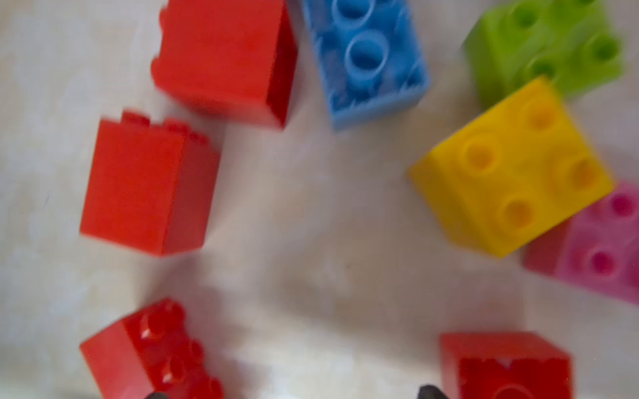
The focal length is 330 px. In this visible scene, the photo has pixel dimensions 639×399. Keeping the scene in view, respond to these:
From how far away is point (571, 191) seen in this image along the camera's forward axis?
8.7 cm

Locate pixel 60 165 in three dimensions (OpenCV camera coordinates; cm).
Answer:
(-11.9, -1.5, 14.2)

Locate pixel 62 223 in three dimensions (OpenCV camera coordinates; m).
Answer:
(-0.118, 0.010, 0.140)

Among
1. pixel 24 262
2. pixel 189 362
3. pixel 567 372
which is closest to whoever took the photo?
pixel 567 372

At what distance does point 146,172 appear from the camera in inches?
4.18

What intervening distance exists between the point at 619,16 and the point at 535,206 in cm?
8.7

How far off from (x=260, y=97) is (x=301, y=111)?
0.032 m

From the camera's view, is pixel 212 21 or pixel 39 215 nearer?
pixel 212 21

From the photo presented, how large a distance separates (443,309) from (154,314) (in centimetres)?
10.8

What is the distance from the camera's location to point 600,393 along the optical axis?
0.394ft

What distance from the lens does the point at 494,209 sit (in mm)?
88

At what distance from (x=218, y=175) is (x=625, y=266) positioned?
139mm

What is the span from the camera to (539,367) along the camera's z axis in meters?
0.101

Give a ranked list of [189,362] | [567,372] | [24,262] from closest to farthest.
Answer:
[567,372] < [189,362] < [24,262]

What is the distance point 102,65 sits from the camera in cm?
14.2

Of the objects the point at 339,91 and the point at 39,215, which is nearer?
the point at 339,91

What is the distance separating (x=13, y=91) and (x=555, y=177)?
0.705 feet

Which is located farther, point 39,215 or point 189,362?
point 39,215

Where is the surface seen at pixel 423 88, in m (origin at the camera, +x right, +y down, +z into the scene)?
(0.031, -0.032, 0.107)

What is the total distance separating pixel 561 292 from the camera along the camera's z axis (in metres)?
0.123

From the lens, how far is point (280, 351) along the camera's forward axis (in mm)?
130

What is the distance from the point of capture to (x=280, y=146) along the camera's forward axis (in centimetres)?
13.4

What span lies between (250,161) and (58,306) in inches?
4.33
